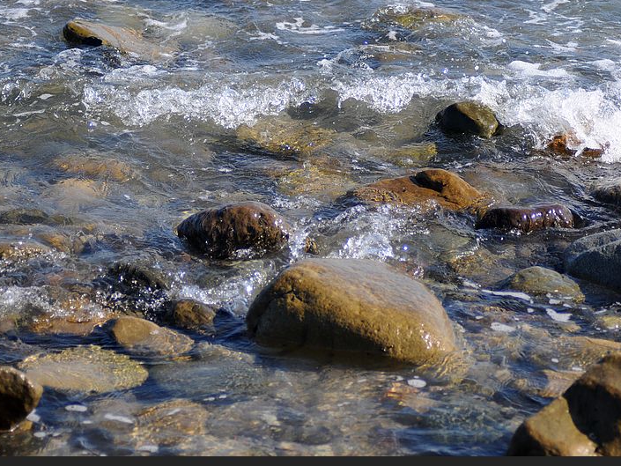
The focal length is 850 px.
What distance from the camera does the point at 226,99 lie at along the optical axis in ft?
26.5

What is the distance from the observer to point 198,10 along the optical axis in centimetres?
1073

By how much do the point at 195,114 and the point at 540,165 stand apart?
3.13m

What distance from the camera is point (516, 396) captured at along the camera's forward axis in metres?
4.10

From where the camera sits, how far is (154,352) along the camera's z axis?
4.39m

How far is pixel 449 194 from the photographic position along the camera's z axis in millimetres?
6392

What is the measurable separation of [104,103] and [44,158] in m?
1.18

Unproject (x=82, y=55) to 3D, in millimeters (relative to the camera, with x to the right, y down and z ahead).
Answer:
(-2430, -1886, 8942)

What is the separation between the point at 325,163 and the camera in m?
7.07

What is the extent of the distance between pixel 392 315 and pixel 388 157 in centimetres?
318

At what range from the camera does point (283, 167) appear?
22.8 feet

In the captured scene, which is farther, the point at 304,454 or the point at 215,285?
the point at 215,285

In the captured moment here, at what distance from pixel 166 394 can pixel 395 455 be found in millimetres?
1143

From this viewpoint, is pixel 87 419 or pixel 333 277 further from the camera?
pixel 333 277

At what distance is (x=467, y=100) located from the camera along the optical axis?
8198mm

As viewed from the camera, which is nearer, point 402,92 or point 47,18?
point 402,92

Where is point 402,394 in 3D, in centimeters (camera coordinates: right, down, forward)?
(44, 77, 406)

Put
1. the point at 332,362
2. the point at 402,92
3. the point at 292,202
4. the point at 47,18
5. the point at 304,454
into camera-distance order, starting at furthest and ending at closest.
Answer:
the point at 47,18 > the point at 402,92 > the point at 292,202 > the point at 332,362 > the point at 304,454

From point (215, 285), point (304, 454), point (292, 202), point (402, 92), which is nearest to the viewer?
point (304, 454)

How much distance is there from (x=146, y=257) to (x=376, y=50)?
4981 mm

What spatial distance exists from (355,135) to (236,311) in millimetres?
3248

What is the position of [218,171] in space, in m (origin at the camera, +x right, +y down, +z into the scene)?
(-0.75, -0.51, 6.93)
